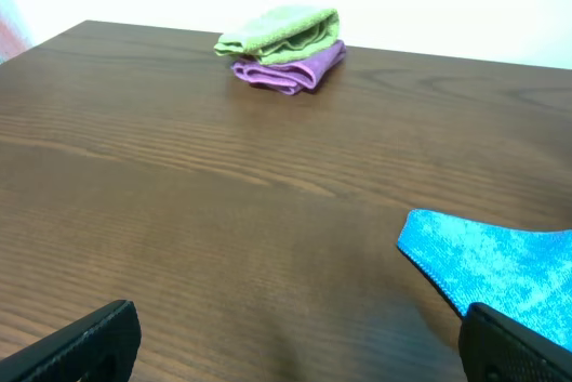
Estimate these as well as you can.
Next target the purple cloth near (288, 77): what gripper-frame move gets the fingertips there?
0.4 inches to the left, 0.5 inches up and 15.3 inches forward

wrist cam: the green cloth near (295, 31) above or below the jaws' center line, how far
2.5 inches up

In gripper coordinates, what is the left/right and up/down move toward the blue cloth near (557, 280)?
7.4 inches to the right and 3.6 inches down

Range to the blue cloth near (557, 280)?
9.8 inches

